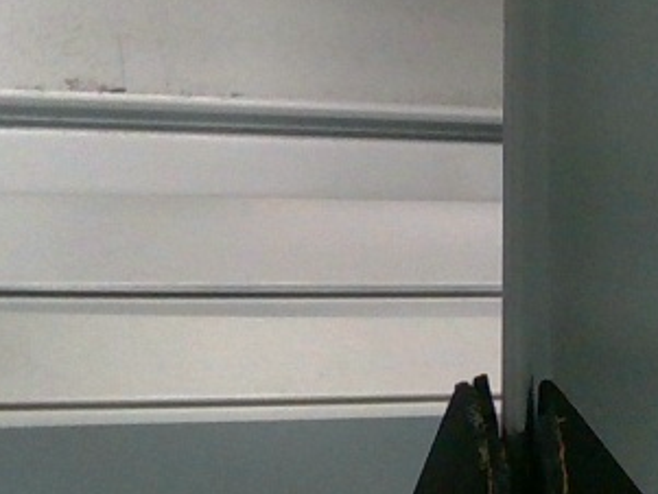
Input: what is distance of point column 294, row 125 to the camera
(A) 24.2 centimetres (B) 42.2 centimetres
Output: (A) 24.2 centimetres
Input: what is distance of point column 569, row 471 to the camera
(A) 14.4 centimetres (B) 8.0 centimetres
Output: (B) 8.0 centimetres
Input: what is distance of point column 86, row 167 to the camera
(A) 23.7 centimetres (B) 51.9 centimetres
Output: (A) 23.7 centimetres
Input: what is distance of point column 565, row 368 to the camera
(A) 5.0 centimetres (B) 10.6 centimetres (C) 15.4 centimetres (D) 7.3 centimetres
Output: (B) 10.6 centimetres
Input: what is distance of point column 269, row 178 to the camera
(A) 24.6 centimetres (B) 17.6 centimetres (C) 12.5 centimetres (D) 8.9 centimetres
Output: (A) 24.6 centimetres
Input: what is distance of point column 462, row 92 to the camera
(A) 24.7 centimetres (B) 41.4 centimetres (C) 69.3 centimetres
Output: (A) 24.7 centimetres
